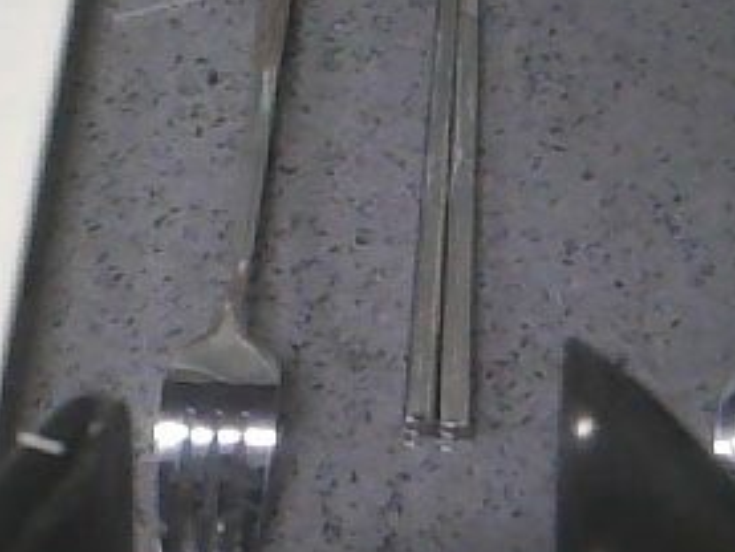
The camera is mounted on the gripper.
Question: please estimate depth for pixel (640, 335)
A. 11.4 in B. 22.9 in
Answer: A

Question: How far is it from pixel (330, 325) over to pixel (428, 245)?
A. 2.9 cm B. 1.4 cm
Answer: A

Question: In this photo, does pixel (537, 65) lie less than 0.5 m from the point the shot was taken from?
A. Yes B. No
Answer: A

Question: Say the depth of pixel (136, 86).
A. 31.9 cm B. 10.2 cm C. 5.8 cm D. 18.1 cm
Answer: A

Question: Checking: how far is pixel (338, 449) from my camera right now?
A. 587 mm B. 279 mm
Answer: B

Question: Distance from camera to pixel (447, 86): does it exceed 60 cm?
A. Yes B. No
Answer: B

